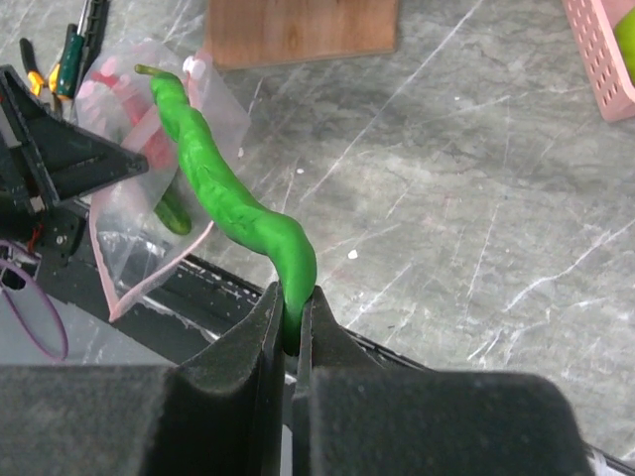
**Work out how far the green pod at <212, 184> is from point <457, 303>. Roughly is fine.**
The segment joining the green pod at <212, 184> and point <457, 303> has a length of 0.29 meters.

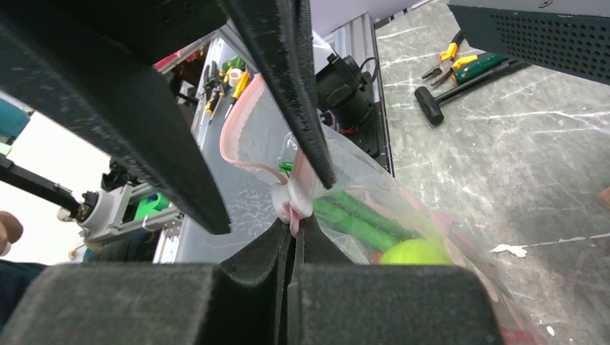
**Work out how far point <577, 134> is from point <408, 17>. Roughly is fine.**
The segment joining point <577, 134> and point <408, 17> has a length of 0.40 meters.

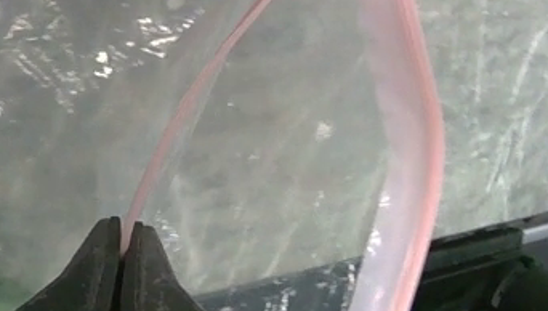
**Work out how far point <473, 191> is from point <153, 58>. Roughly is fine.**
The segment joining point <473, 191> and point <153, 58> has a length of 0.24 meters.

